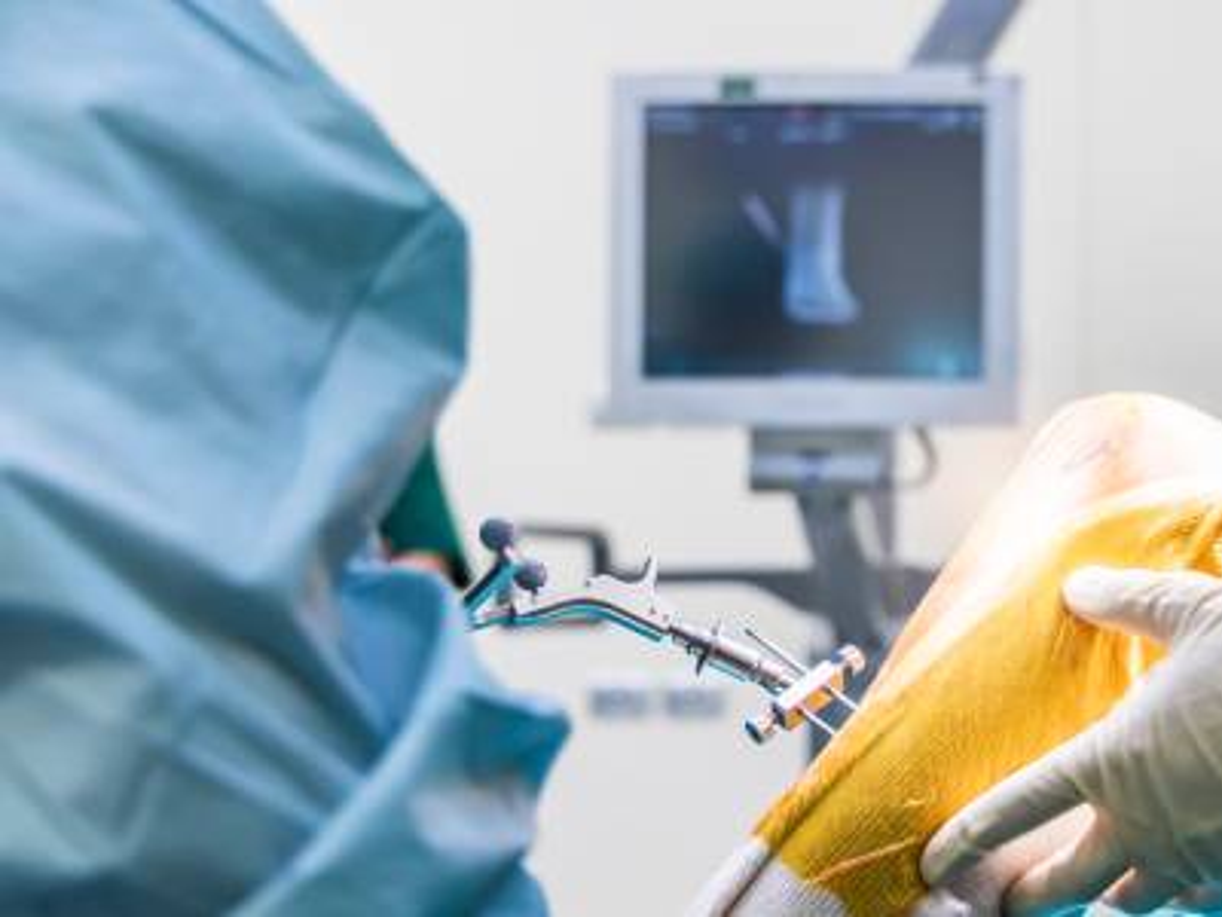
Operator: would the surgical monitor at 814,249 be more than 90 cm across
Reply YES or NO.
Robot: NO.
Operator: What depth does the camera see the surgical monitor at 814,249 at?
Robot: 298.0 cm, roughly.
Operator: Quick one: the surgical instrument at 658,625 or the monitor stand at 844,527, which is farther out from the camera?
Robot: The monitor stand is further away.
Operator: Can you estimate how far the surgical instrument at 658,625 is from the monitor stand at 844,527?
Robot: That's roughly 119.8 cm.
